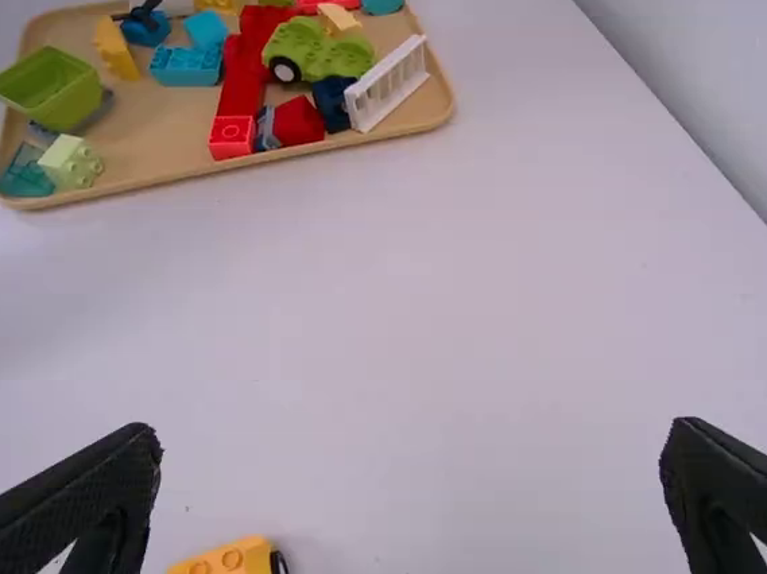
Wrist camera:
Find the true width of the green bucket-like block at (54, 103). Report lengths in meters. ~0.073 meters
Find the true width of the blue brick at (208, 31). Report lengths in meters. ~0.034 meters
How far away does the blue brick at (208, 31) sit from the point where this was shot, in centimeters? ~48.9 centimeters
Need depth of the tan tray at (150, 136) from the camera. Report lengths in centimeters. ~44.8 centimeters
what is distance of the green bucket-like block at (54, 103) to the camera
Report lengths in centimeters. ~40.7 centimeters
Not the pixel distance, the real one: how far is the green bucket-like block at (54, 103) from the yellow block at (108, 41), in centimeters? ~9.6 centimeters
